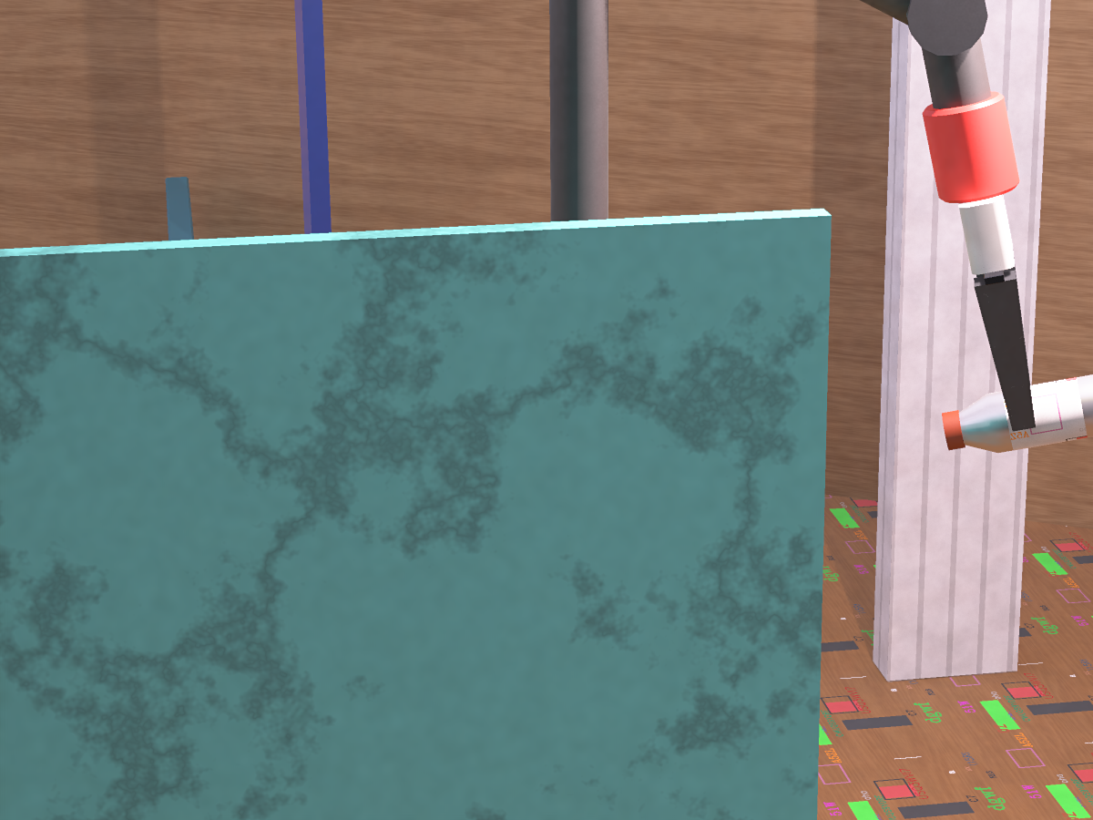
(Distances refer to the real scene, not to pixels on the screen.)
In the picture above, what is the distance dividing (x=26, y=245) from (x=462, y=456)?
13.719ft

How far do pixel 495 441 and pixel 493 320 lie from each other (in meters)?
0.083

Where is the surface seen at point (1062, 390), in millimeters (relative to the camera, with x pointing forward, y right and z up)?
(1900, 397, 15)

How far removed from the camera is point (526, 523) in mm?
1654

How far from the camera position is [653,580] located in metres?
1.681

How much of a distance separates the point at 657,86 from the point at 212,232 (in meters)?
1.116

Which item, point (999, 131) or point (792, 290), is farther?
point (999, 131)

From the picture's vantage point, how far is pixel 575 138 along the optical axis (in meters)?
1.863

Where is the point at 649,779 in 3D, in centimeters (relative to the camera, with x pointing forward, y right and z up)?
(172.7, 7.2, -25.8)

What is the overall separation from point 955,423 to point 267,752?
607 mm

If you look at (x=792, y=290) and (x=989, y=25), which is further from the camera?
(x=989, y=25)

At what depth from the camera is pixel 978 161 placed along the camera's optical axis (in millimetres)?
1841

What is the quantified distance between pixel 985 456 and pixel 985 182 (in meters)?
2.232

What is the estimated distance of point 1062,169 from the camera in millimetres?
4624

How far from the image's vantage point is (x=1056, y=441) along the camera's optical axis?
1911 millimetres

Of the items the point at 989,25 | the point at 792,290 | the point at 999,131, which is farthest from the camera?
the point at 989,25

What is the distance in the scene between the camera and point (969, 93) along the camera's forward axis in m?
1.836

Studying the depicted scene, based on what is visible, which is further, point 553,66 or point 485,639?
point 553,66

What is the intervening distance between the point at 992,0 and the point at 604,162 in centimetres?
207.1

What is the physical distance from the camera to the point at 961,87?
1835 mm

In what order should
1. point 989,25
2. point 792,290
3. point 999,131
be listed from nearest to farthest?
1. point 792,290
2. point 999,131
3. point 989,25

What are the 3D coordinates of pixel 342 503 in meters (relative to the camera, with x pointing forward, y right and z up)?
(1.629, -0.135, -0.062)

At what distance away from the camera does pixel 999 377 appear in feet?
6.161
